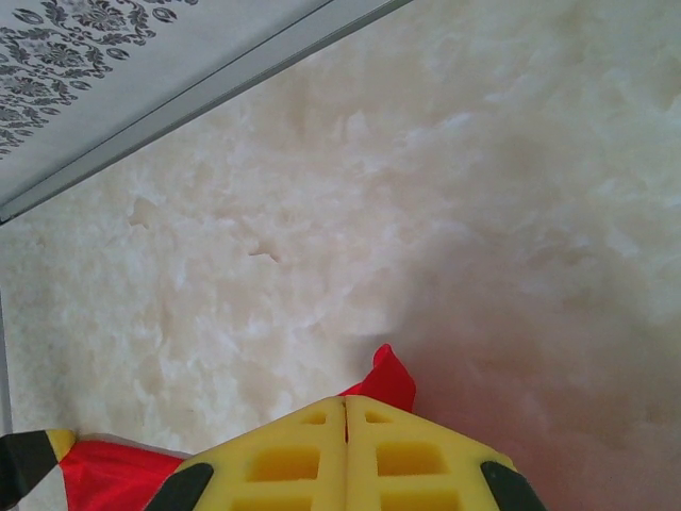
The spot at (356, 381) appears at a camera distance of 24.5 centimeters.
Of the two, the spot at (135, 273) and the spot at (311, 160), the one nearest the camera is the spot at (311, 160).
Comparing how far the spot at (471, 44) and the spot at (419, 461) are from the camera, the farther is the spot at (471, 44).
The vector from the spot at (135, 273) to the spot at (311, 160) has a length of 21.5 centimeters.
